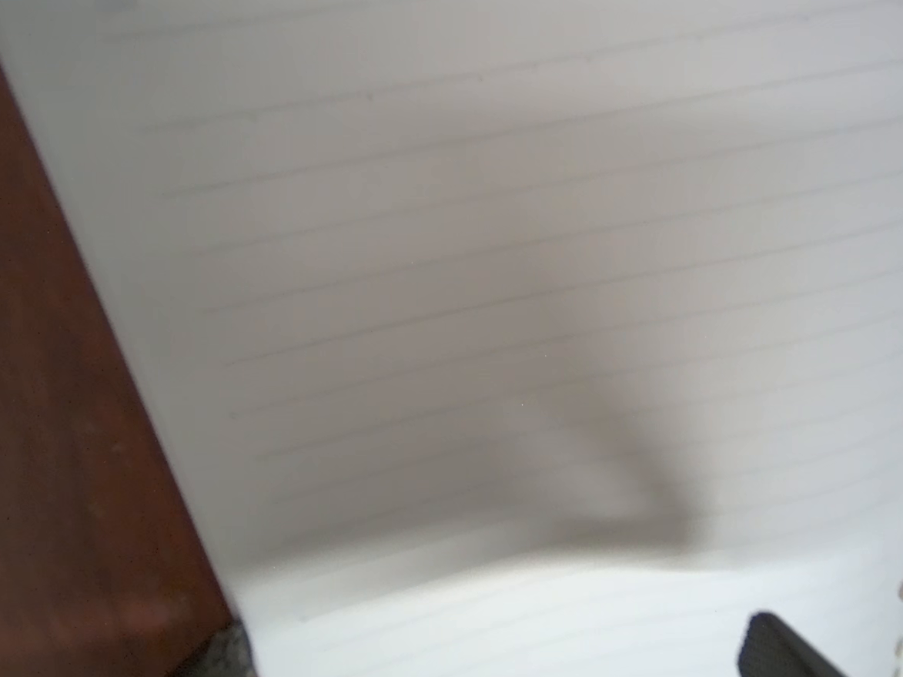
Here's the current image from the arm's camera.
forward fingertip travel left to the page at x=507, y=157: 2.0 centimetres
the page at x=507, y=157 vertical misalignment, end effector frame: up: 7.5 centimetres
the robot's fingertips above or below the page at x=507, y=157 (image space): below
